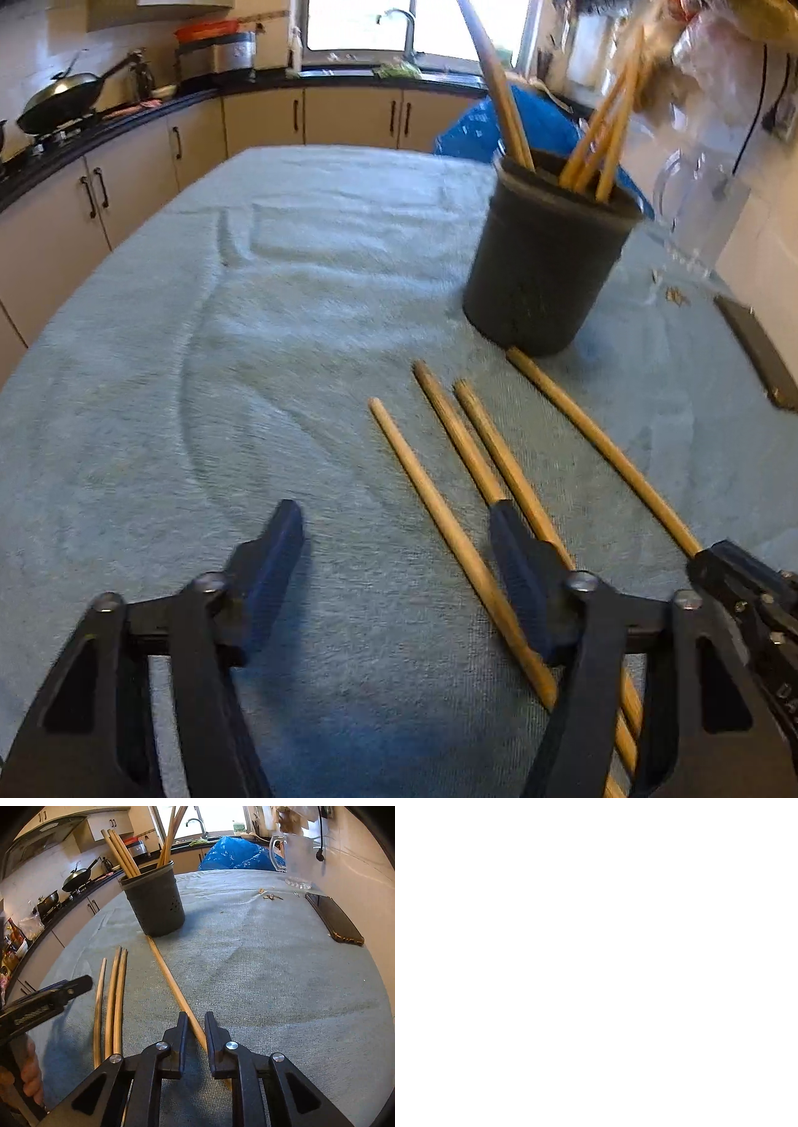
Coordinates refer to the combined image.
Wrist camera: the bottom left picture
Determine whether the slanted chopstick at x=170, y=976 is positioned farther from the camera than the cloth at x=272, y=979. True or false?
True
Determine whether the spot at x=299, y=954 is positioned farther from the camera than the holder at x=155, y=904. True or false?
False
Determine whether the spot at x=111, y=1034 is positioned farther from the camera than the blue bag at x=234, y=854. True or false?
False
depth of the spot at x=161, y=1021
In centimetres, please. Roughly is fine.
14 centimetres
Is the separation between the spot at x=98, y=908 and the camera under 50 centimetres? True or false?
False
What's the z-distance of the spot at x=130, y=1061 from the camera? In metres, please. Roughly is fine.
0.07 metres
